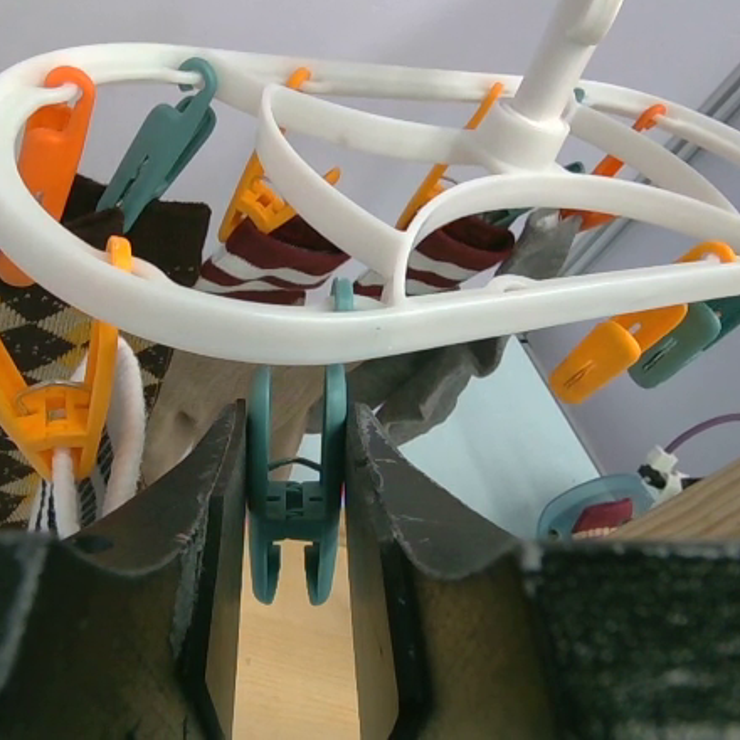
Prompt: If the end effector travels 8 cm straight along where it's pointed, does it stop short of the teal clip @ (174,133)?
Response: Yes

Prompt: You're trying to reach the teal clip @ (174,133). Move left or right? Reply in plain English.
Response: Left.

